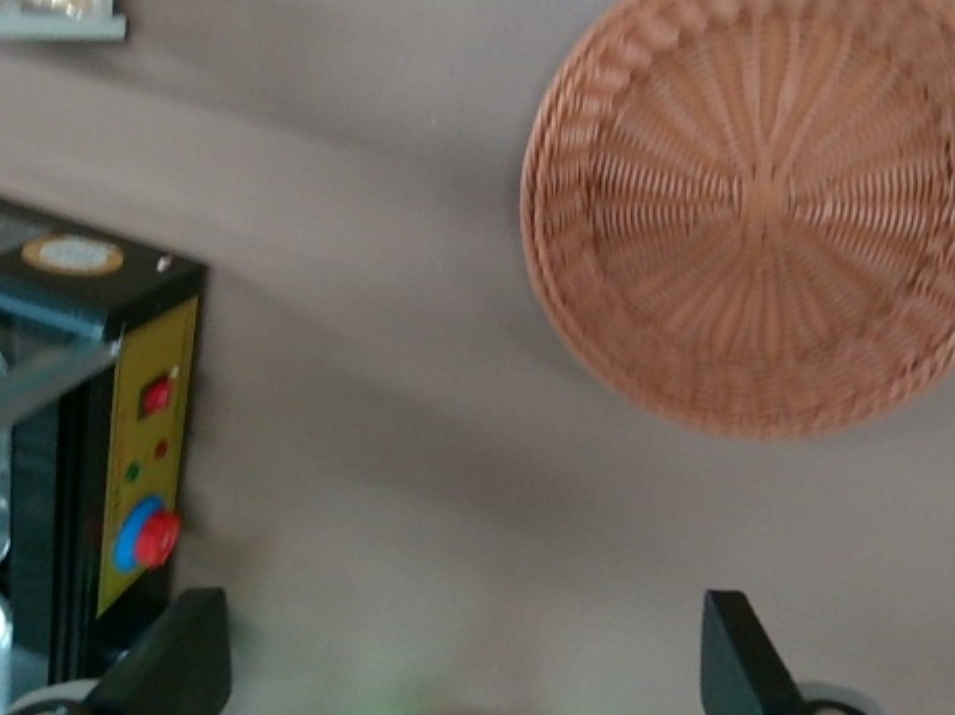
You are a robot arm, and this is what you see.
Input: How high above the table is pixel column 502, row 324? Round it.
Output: 0cm
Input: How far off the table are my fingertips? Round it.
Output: 41cm
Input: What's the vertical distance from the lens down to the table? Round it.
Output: 54cm
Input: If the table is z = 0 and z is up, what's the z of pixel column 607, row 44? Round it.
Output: 5cm
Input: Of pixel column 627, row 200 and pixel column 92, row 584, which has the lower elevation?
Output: pixel column 627, row 200
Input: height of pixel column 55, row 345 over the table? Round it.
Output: 13cm
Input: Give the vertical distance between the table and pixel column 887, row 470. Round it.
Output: 0cm
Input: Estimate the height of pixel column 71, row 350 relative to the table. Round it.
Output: 14cm
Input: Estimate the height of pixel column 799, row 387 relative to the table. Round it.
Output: 3cm
